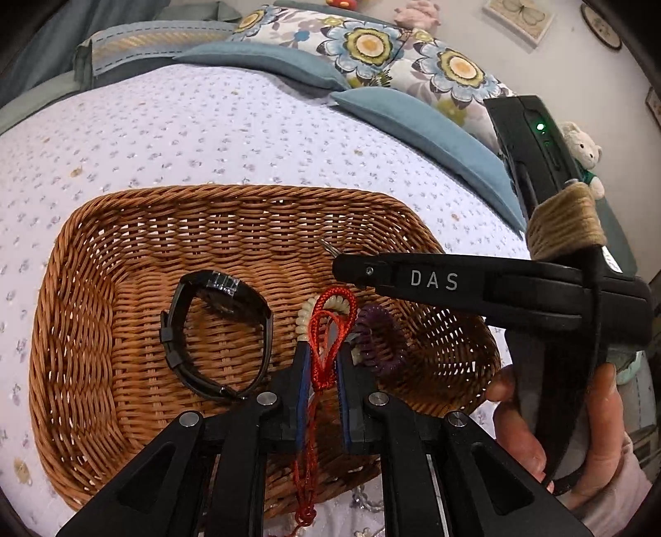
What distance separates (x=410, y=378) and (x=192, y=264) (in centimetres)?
18.9

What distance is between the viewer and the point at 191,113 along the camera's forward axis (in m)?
0.344

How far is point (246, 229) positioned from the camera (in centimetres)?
18.2

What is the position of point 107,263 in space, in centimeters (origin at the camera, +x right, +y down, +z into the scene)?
(-15.5, -1.4, 13.2)

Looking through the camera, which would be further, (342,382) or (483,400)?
(483,400)

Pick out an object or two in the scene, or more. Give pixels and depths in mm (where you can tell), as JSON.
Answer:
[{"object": "bed", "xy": [207, 136], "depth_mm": 305}, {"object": "black wristwatch", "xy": [215, 335], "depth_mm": 147}, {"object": "red knotted cord", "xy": [326, 331]}, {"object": "cream coil hair tie", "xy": [306, 314]}, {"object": "purple coil hair tie", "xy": [380, 343]}, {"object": "brown wicker basket", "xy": [83, 331]}]

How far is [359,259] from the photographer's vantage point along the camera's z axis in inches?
6.06

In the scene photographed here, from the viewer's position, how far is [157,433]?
3.99 inches

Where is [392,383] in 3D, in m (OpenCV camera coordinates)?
(0.049, 0.075, 0.174)

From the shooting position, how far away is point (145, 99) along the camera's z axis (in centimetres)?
34.1

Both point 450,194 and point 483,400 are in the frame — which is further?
point 450,194

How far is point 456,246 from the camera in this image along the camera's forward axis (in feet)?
1.263

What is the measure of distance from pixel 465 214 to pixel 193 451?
1.822ft

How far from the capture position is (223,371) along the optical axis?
0.137m

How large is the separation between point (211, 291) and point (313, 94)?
0.700 meters

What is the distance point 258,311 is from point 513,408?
14.2cm

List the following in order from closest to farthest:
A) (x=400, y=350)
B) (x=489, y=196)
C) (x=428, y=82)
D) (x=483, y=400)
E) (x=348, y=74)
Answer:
(x=483, y=400) → (x=400, y=350) → (x=489, y=196) → (x=428, y=82) → (x=348, y=74)

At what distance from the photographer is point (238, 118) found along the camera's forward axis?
0.393 meters
